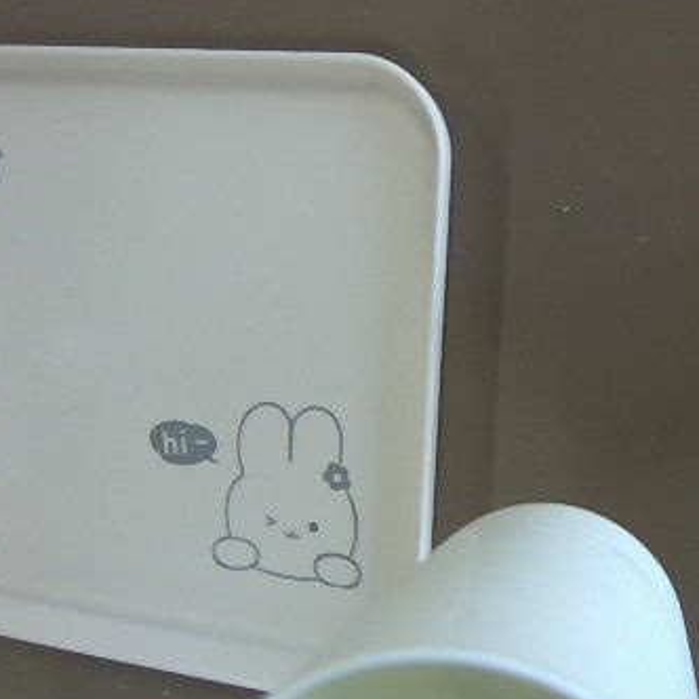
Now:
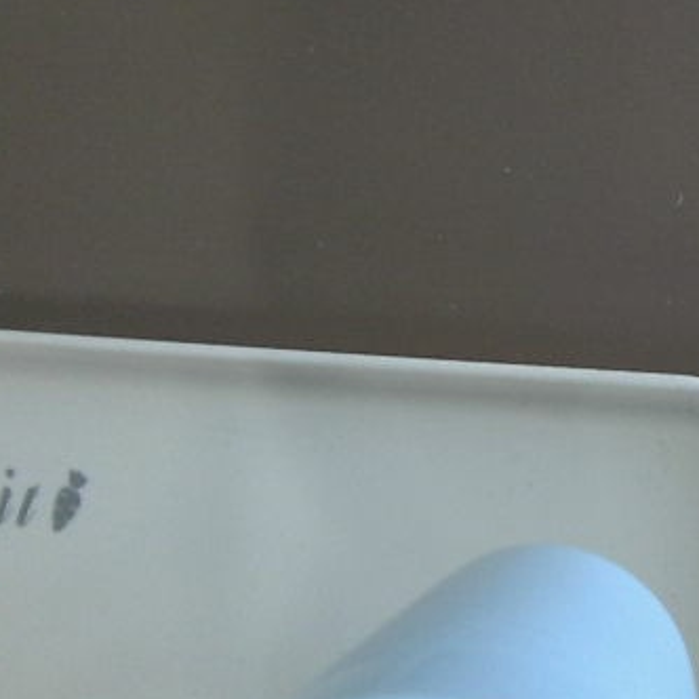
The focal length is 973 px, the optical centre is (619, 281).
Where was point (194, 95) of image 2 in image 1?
out of view
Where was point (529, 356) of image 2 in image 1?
[276, 54]
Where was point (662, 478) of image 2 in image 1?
[359, 137]
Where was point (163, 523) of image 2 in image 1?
[48, 181]
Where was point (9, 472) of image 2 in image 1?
out of view
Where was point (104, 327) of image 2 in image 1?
[13, 48]
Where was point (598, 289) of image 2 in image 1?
[321, 3]
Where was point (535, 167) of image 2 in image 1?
out of view
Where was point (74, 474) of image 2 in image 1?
out of view
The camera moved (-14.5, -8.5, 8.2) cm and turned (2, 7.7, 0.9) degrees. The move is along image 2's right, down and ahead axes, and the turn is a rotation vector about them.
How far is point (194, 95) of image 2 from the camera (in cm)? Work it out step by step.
In image 1: out of view, so can't triangulate
Depth by eye ≈ 25.5 cm
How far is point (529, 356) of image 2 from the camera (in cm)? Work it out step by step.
In image 1: (276, 54)
Lens distortion: small
With the camera's turn undone = (276, 54) rotated by (-2, -7.7, -0.9) degrees = (121, 84)
Disparity in x = 121 − 529 = -408 px
Pixels from centre = 121 − 619 = -498 px
Depth = (focal length × move right − pixels from centre × move ahead) / disparity = (973 × (-14.5) − (-498) × 8.2) / (-408) = (-14108.5 − (-4083.6)) / (-408) = -10024.9 / (-408) = 24.6 cm
